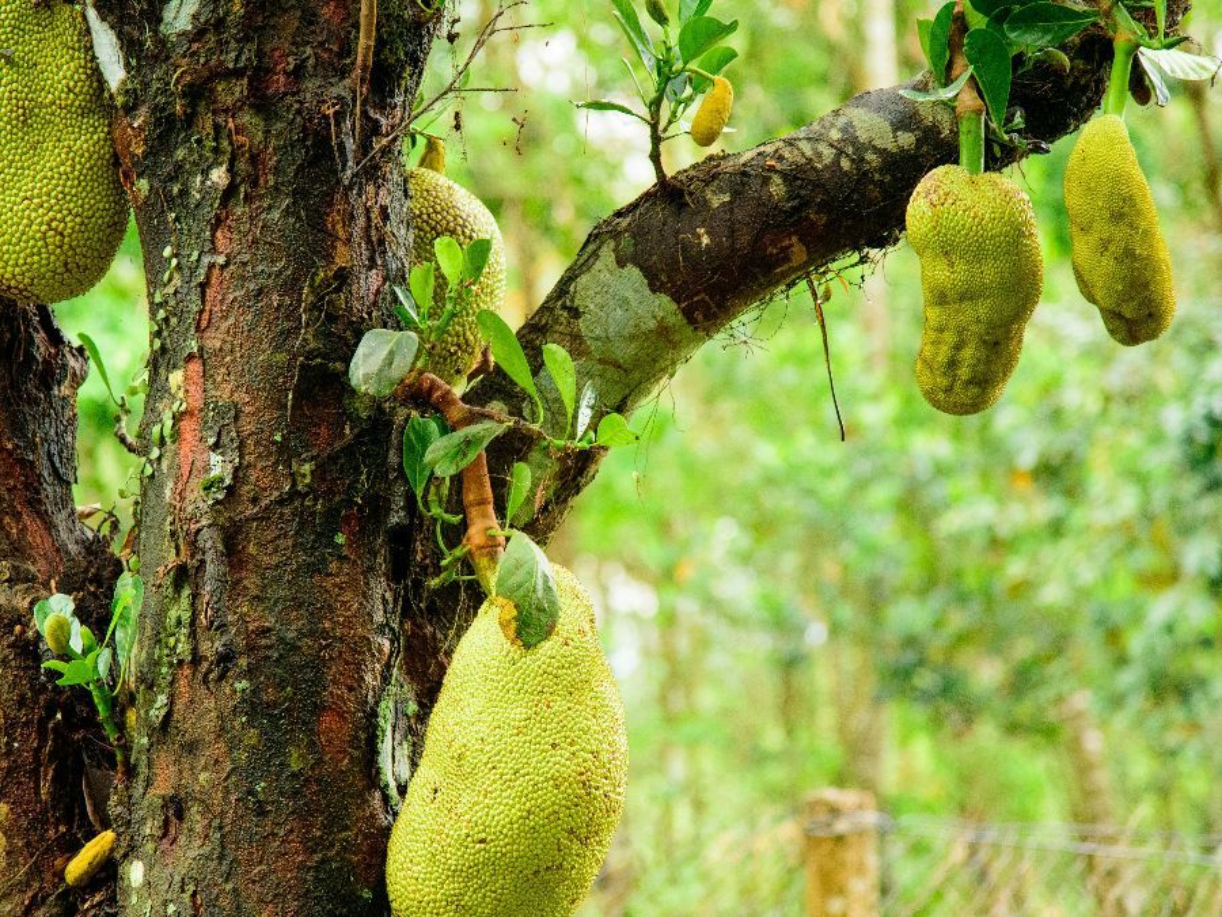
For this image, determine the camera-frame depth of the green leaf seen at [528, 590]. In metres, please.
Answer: 1.82 metres
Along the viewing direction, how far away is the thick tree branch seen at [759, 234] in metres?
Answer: 2.03 metres
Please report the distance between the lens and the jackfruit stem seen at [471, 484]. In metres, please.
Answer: 1.96 metres
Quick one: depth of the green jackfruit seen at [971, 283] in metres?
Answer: 1.92 metres
